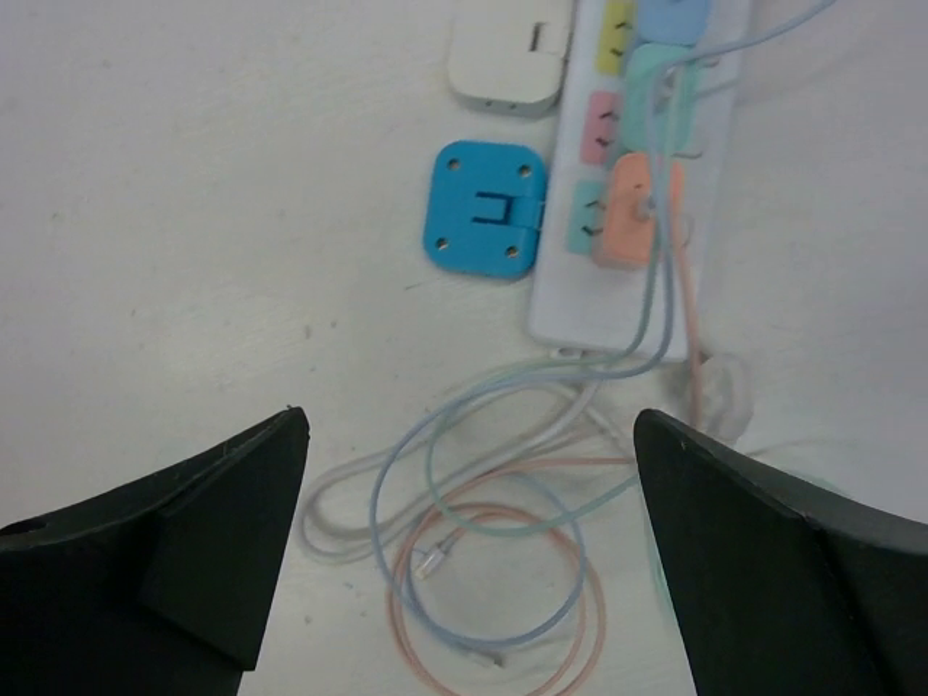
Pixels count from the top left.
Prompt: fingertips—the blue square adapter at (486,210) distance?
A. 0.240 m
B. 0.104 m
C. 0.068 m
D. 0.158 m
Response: D

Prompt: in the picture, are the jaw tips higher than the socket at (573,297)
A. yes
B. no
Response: B

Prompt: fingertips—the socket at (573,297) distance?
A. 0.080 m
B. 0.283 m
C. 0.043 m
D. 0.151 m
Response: D

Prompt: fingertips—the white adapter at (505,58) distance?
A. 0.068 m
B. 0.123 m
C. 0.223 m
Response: C

